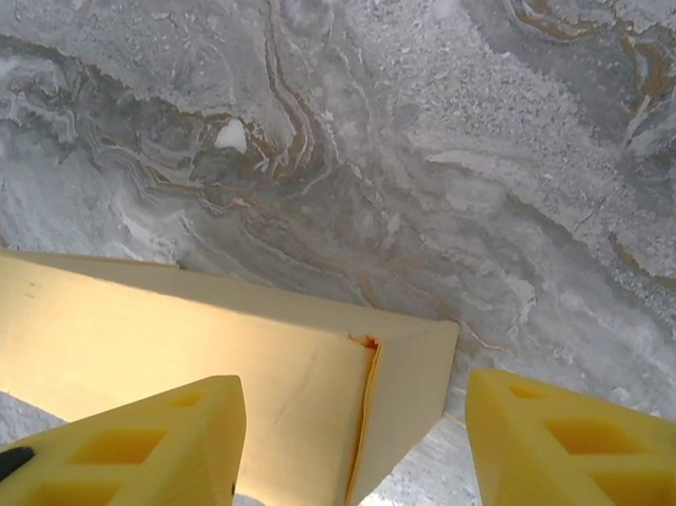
The fingertips would draw level with the paper box at 83,335 after a forward move of 4 cm.
The lateral offset of the paper box at 83,335 from the gripper fingertips is 8 cm left.
